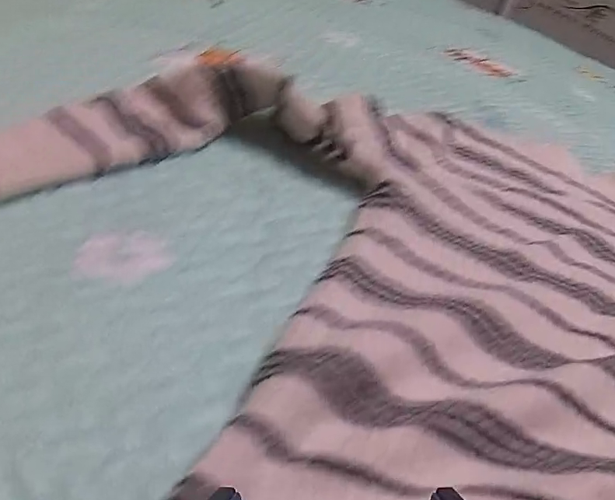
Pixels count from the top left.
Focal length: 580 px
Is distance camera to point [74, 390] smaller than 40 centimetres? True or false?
true
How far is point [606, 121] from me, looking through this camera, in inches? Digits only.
34.3
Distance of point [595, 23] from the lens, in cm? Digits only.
206.2
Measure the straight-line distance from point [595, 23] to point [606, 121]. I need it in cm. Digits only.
156.0
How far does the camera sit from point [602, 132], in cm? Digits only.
80.8
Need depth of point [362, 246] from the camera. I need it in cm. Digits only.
35.3
